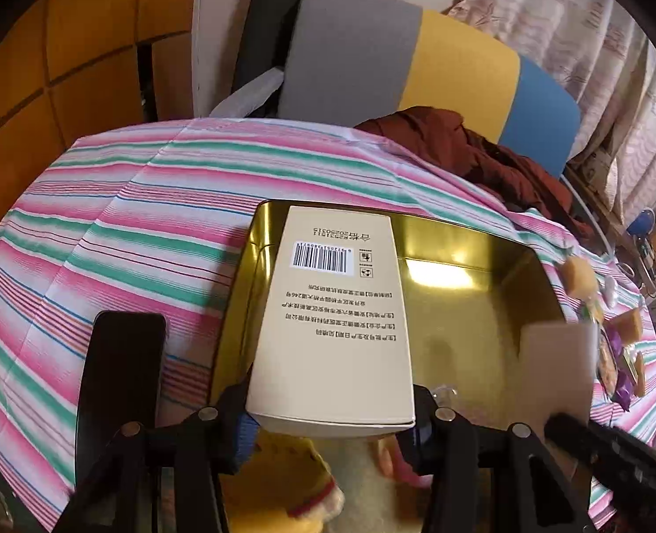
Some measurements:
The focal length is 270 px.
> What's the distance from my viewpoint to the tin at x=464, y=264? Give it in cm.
about 25.1 cm
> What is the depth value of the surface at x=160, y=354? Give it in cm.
about 15.3 cm
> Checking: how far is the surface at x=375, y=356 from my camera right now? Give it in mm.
about 84 mm
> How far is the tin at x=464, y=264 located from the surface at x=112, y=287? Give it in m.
about 0.334 m
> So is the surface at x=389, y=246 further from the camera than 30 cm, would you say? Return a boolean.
false
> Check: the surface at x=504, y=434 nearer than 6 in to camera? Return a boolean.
true
